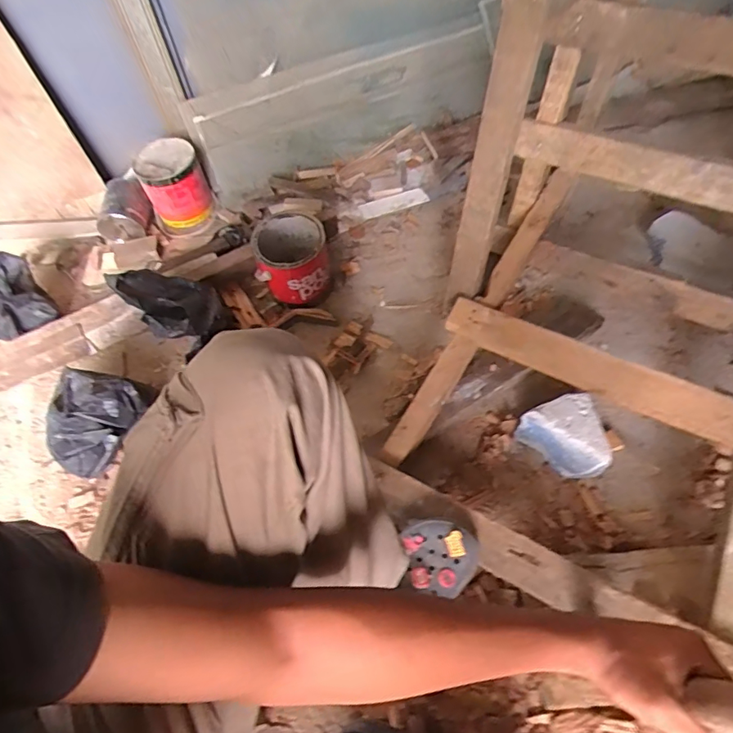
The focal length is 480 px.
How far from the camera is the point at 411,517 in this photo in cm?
70.2

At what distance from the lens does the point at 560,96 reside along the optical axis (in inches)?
30.25

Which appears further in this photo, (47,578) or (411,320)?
(411,320)

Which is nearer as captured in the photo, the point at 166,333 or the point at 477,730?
the point at 477,730

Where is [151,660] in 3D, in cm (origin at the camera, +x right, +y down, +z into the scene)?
(-12.3, 16.8, 27.4)

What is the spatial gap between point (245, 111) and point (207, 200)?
0.875 ft

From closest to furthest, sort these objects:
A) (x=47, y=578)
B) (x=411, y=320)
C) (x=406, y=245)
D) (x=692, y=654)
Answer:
(x=47, y=578) < (x=692, y=654) < (x=411, y=320) < (x=406, y=245)

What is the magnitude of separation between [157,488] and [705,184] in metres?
0.835

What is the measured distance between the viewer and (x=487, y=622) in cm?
37.7

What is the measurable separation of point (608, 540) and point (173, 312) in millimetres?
860

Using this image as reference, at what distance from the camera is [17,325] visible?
996mm

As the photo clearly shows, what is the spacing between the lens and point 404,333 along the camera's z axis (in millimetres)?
1027

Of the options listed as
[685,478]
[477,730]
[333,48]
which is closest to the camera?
[477,730]

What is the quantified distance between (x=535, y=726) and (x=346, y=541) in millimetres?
446

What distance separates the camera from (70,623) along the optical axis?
0.246 metres

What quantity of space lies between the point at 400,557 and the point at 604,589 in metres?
0.291

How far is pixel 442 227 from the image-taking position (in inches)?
47.67

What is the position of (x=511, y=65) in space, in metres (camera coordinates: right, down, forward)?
(0.181, -0.375, 0.598)

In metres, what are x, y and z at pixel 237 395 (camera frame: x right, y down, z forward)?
(-0.087, 0.020, 0.323)

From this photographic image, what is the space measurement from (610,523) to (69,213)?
1394 millimetres

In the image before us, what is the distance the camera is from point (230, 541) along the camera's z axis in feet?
1.137

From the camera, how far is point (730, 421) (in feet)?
2.206

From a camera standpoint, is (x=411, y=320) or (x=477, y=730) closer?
(x=477, y=730)
